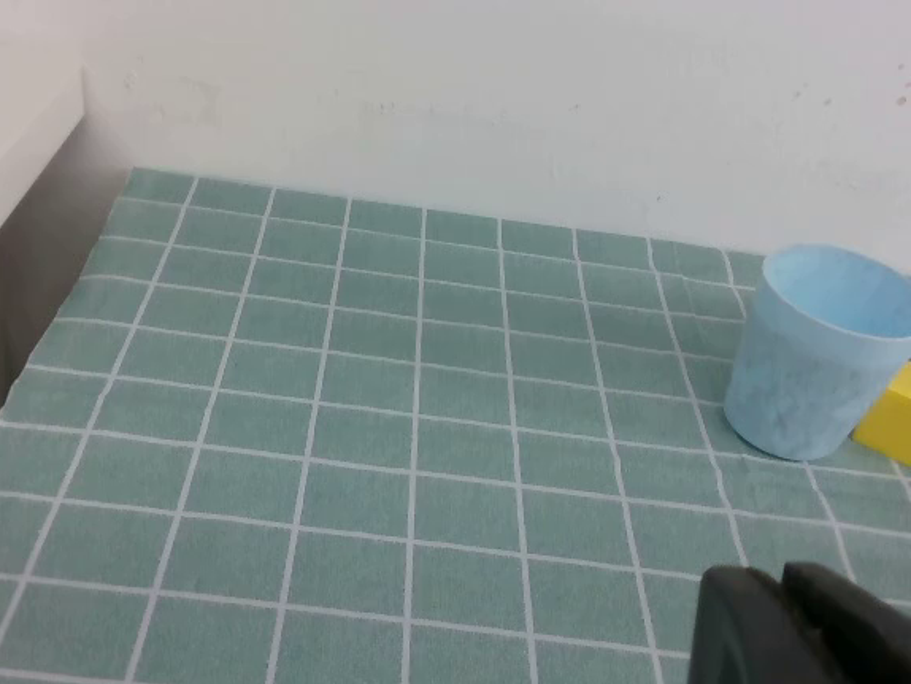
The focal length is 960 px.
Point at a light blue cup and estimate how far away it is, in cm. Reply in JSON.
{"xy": [824, 345], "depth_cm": 45.5}
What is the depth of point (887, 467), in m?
0.506
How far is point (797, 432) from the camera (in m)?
0.499
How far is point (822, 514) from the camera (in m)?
0.470
